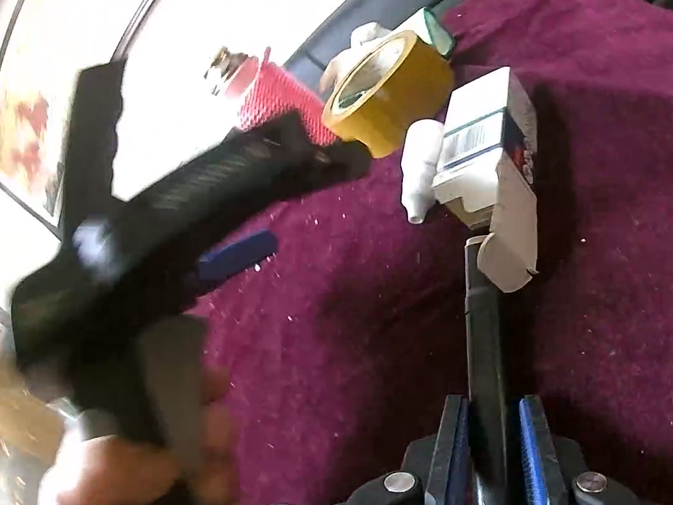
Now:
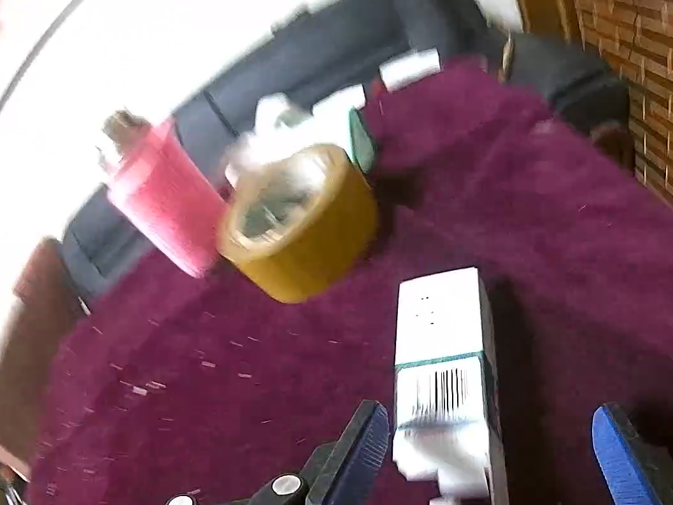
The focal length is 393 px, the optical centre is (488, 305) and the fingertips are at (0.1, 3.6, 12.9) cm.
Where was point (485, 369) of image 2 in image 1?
[507, 120]
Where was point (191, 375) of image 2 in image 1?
[301, 234]
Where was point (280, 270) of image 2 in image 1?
[374, 127]
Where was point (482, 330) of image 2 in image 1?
[509, 97]
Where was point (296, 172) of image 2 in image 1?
[380, 59]
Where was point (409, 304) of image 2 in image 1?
[456, 100]
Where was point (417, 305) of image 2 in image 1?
[461, 99]
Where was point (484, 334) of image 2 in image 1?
[512, 102]
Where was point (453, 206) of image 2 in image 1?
[511, 56]
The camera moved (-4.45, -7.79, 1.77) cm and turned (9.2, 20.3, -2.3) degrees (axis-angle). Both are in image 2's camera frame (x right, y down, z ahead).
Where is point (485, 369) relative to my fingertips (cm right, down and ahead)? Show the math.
Same point in image 1: (507, 120)
Lens distortion: too large to triangulate
Estimated depth ≈ 14.1 cm
Right of the camera = (x − centre x) × depth / focal length = (485 − 488) × 14.1 / 393 = -0.1 cm
Down from the camera = (y − centre y) × depth / focal length = (369 − 305) × 14.1 / 393 = 2.3 cm
Offset = (right, down, depth) − fingertips = (-0.1, 2.3, 14.1) − (0.1, 3.6, 12.9) = (-0.2, -1.3, 1.2) cm
Is that point where the fingertips would close? maybe
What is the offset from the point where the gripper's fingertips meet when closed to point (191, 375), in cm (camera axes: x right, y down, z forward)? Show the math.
Same point in image 1: (301, 234)
Lens distortion: too large to triangulate
Estimated depth ≈ 23.1 cm
Right of the camera ≈ -22.5 cm
Down from the camera ≈ 5.3 cm
Offset = (right, down, depth) − fingertips = (-22.5, 5.3, 23.1) − (0.1, 3.6, 12.9) = (-22.6, 1.7, 10.2) cm
Is that point where the fingertips would close? no
